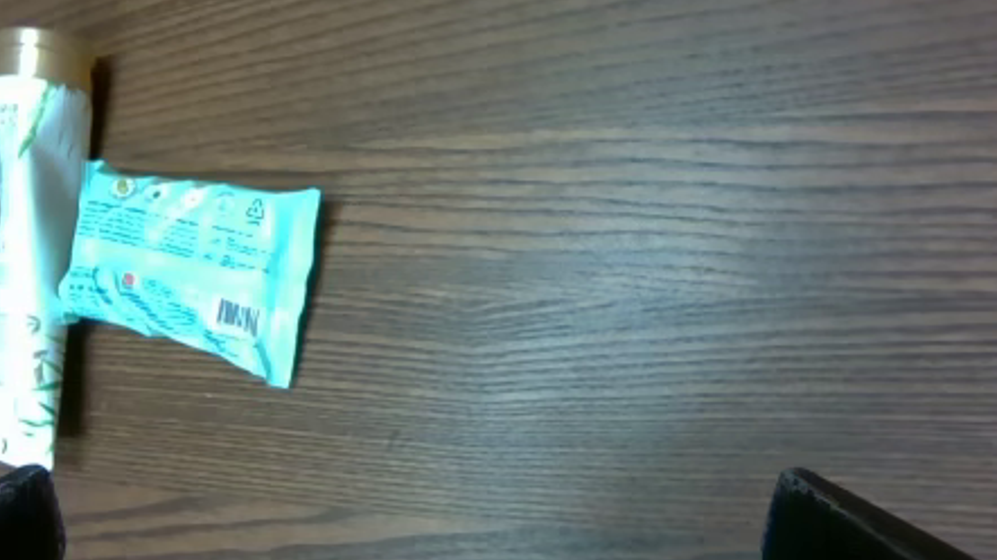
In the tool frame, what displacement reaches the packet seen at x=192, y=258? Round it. left by 4 in, down by 3 in and forward by 9 in
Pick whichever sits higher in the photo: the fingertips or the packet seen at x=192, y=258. the packet seen at x=192, y=258
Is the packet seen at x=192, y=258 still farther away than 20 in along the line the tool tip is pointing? no
